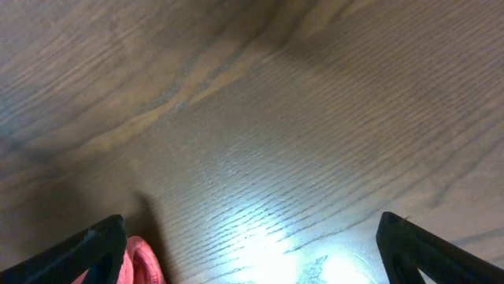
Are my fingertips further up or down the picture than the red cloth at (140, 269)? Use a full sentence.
The fingertips are further up in the picture.
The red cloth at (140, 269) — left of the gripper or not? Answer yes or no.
yes
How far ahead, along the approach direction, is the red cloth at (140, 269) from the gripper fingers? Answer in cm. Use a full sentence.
In the pointing direction, the distance still to close between the jaws and the red cloth at (140, 269) is 9.9 cm.
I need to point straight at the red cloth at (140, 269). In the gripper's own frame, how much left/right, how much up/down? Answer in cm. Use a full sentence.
The sideways and vertical offset from the gripper's axis to the red cloth at (140, 269) is 10.6 cm to the left and 14.4 cm down.
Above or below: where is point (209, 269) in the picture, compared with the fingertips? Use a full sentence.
In the picture, point (209, 269) is below the fingertips.
